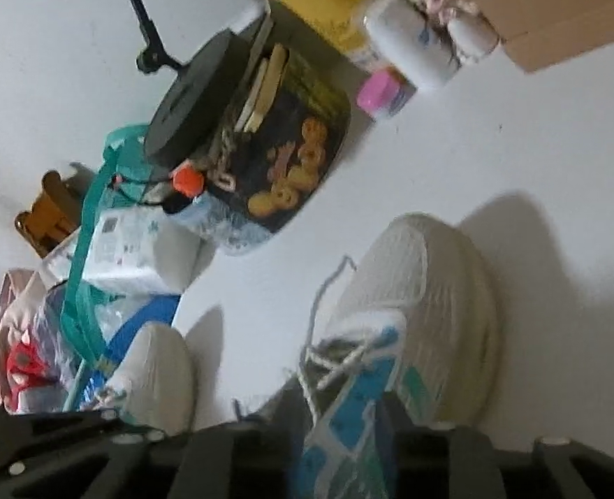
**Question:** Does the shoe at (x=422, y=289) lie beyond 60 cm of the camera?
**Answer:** no

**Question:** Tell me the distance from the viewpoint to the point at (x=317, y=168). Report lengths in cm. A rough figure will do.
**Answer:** 50 cm

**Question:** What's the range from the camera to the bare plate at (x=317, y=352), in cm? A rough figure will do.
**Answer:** I can't tell, because I don't see any bare plate.

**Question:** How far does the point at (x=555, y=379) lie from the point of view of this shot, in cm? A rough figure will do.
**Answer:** 23 cm

